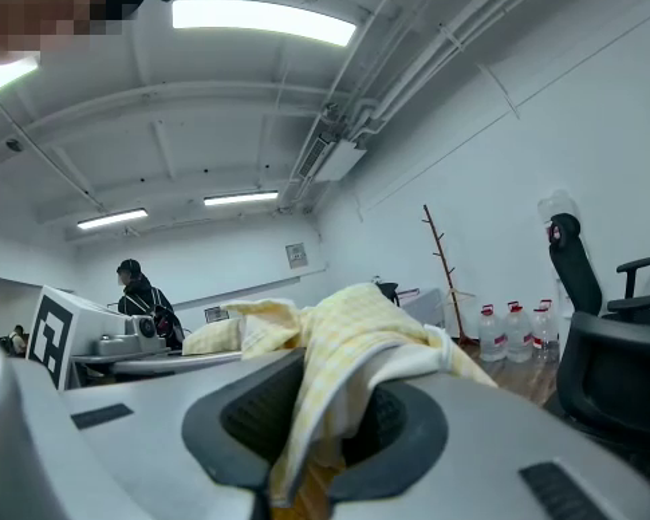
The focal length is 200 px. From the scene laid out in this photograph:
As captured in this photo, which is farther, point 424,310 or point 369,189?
point 369,189

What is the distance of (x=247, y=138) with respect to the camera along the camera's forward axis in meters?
2.513

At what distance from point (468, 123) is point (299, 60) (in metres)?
1.868

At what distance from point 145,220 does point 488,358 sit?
17.951 feet

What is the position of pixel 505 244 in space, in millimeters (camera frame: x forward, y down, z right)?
(1460, -116, 1633)

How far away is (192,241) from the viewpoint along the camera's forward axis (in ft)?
11.891

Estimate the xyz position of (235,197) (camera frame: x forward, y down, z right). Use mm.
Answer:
(2834, -941, -1374)

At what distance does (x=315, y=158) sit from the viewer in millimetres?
2579

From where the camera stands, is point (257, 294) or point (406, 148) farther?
point (257, 294)

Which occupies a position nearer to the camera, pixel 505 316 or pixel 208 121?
pixel 505 316

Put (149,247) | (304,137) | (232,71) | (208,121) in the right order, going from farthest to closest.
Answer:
(149,247)
(304,137)
(208,121)
(232,71)

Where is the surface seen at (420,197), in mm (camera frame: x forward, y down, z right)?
(2216, -737, 1144)

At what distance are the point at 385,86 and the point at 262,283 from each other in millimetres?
3960

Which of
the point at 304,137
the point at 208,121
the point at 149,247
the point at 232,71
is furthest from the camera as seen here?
the point at 149,247

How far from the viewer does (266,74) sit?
1.656m

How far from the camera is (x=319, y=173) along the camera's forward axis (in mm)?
2928

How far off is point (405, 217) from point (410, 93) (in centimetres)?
146.5

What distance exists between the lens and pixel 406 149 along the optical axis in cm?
218.9

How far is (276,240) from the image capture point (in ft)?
14.498

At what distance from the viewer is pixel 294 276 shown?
4.469 m

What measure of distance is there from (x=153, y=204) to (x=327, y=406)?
166.31 inches

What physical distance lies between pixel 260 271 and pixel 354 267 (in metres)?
1.960

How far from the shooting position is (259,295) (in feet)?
13.385
